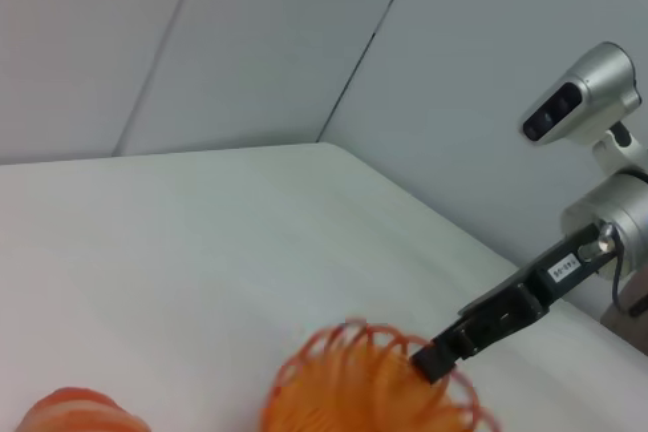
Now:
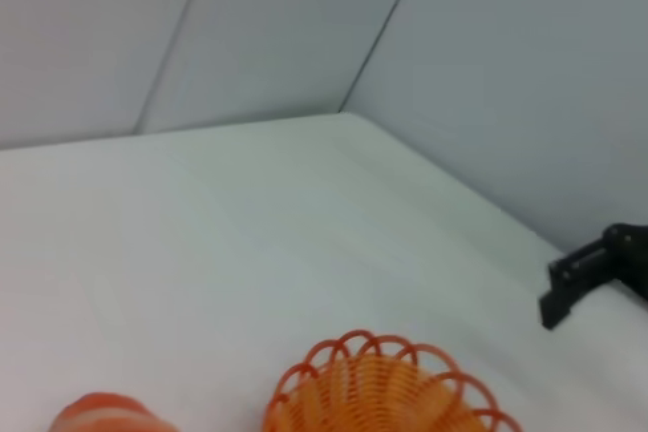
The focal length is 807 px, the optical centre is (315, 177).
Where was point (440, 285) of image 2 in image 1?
[414, 304]
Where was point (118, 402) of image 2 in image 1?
[90, 396]
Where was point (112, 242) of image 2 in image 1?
[88, 255]
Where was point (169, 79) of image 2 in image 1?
[148, 102]
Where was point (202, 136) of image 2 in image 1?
[181, 160]
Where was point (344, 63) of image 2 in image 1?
[322, 93]
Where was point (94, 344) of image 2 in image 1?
[69, 349]
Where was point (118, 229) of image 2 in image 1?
[95, 243]
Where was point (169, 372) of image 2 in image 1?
[142, 377]
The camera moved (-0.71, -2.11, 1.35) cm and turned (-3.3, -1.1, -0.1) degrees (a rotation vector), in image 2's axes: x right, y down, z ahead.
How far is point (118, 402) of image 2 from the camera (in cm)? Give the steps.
Match in image 1: (90, 396)
Lens distortion: small
Corrected for the turn = (90, 396) rotated by (3.3, 1.1, 0.1) degrees = (109, 345)
Disparity in y = 345 − 402 = -57 px
Pixels from centre = 345 − 177 = 168 px
Depth = (focal length × move down − pixels from centre × move ahead) / disparity = (807 × (-2.11) − 168 × 1.35) / (-57) = (-1702.77 − 226.8) / (-57) = -1929.57 / (-57) = 33.9 cm
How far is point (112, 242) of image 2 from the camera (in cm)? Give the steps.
Match in image 1: (88, 255)
Lens distortion: small
Corrected for the turn = (88, 255) rotated by (3.3, 1.1, 0.1) degrees = (105, 208)
Disparity in y = 208 − 242 = -34 px
Pixels from centre = 208 − 177 = 31 px
Depth = (focal length × move down − pixels from centre × move ahead) / disparity = (807 × (-2.11) − 31 × 1.35) / (-34) = (-1702.77 − 41.85) / (-34) = -1744.62 / (-34) = 51.3 cm
